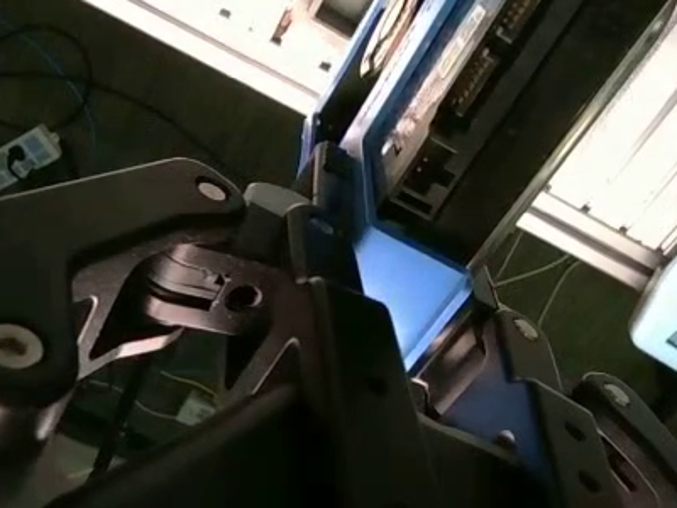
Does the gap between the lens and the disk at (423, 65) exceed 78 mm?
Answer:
Yes
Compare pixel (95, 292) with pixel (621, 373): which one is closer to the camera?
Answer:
Pixel (95, 292)
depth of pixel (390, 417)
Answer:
Approx. 80 mm
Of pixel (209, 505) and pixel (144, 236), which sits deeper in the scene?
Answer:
Pixel (144, 236)
